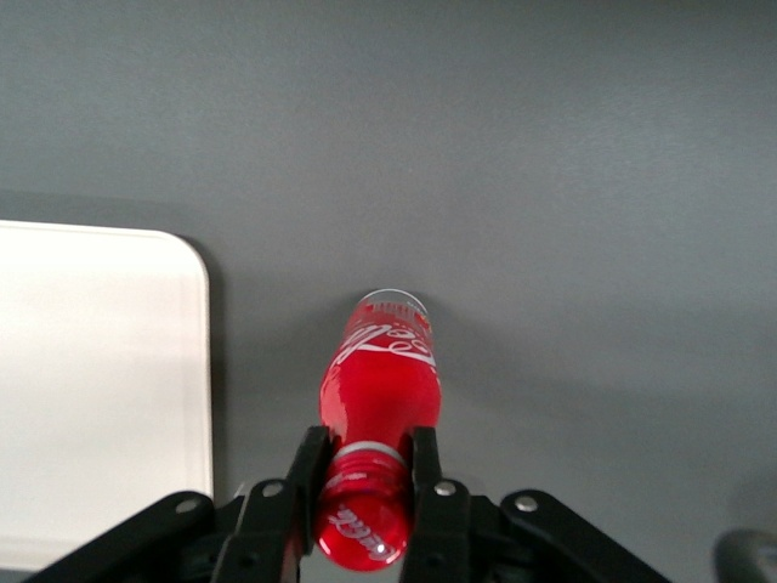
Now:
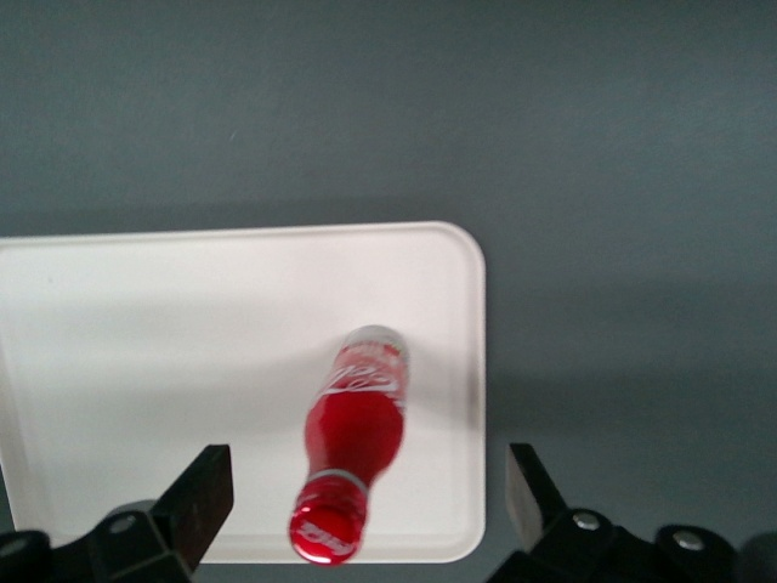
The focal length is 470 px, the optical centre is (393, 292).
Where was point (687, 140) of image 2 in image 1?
[400, 181]
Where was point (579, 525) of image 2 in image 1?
on the gripper
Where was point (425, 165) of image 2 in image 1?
[132, 184]
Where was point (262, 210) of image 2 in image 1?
out of view
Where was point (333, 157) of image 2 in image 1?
[37, 166]
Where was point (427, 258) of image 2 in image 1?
[134, 278]
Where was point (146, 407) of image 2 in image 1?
out of view
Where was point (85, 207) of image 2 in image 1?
out of view
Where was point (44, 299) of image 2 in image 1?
out of view
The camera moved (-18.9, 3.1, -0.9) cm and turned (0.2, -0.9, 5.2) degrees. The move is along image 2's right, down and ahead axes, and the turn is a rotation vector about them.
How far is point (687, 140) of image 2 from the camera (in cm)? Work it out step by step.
In image 1: (400, 181)
Lens distortion: small
Without the rotation = (400, 181) rotated by (-0.2, 0.9, -5.2) degrees = (397, 182)
Disparity in x = 397 - 687 = -290 px
Pixels from centre = 397 - 393 = 4 px
Depth = (focal length * move right - pixels from centre * move ahead) / disparity = (470 * (-18.9) - 4 * (-0.9)) / (-290) = (-8883 - (-3.6)) / (-290) = -8879.4 / (-290) = 30.6 cm
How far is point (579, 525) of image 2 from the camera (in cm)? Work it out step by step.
In image 1: it moves with the camera, so can't triangulate
Depth ~ 9.2 cm
